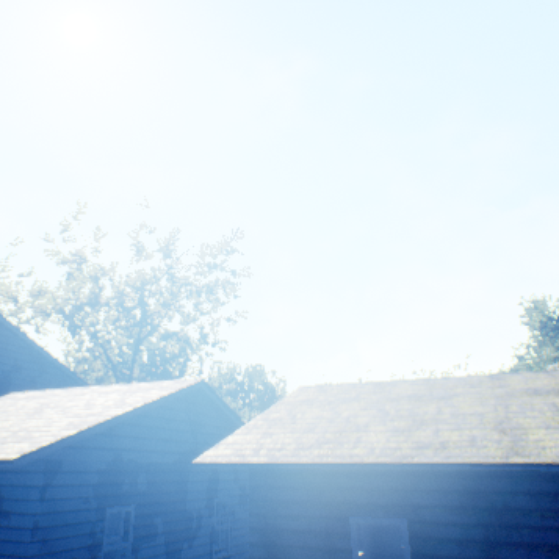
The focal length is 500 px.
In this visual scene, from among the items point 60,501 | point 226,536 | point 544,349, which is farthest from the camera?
point 544,349

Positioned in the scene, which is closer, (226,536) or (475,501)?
(475,501)

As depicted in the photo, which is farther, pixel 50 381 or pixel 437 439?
pixel 50 381

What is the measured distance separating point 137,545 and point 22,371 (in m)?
12.2

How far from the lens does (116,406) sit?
1226 cm

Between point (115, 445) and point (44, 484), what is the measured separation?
2.15 meters

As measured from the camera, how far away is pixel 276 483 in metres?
10.7

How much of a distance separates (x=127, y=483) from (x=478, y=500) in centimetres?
768

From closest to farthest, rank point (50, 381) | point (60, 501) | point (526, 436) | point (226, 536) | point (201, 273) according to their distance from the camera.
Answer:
point (526, 436) < point (60, 501) < point (226, 536) < point (50, 381) < point (201, 273)

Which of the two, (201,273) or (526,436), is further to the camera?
(201,273)

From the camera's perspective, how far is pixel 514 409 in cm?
1089

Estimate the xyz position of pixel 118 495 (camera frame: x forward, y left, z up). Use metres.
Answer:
(11.85, 3.78, -4.92)

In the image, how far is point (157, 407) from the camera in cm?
1367

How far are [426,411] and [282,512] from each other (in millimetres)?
3788

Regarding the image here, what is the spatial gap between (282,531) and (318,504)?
35.4 inches

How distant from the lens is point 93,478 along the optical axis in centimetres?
1117

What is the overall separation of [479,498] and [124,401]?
8.16 m

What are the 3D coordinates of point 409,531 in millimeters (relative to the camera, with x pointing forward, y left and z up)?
(9567, -2244, -4401)

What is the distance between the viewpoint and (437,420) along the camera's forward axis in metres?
10.8

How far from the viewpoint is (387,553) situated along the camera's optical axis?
18666 mm

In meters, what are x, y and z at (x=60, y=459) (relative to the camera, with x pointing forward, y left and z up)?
(10.35, 4.53, -3.63)

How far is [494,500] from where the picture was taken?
9.24 metres

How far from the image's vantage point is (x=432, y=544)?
9384 millimetres
